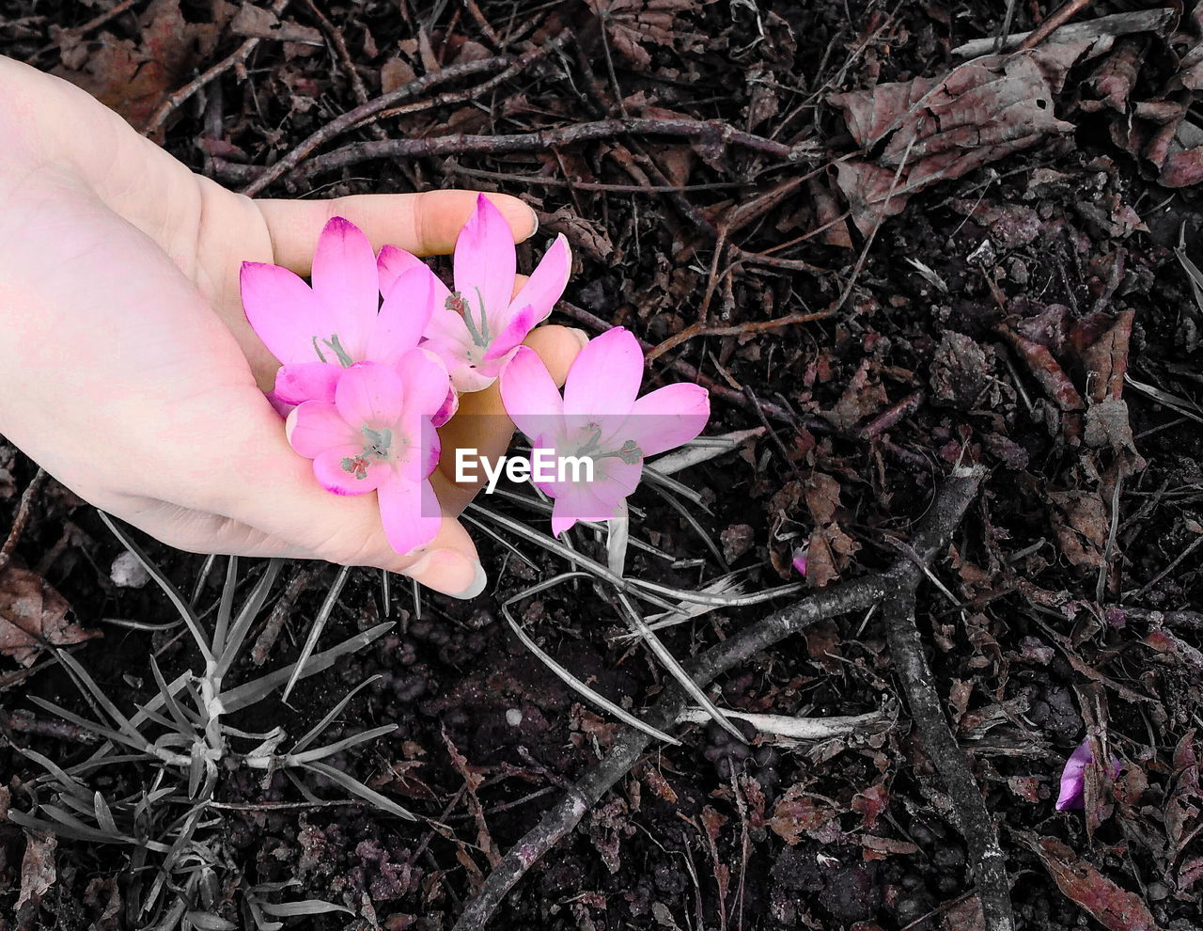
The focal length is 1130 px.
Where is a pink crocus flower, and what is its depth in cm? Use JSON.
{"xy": [335, 316], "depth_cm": 31.5}
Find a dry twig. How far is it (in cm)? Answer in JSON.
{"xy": [720, 664], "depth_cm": 37.1}
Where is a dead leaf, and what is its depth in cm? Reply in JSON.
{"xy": [949, 125], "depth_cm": 40.9}
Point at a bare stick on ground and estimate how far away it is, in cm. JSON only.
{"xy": [532, 141], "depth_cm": 41.3}
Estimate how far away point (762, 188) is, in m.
0.42
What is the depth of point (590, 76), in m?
0.42
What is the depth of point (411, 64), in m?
0.44
